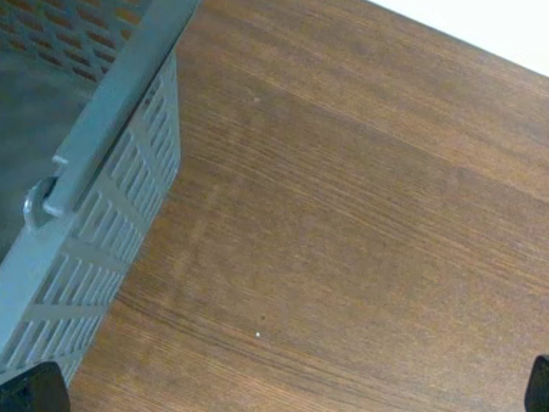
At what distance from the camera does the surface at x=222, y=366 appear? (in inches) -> 17.1 in
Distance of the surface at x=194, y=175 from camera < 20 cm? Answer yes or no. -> no
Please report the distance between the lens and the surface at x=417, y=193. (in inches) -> 19.2 in
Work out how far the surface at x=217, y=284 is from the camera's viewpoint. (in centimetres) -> 45.4 cm
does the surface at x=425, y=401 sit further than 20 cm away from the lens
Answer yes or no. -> yes
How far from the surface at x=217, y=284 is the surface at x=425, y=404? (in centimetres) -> 23.0 cm
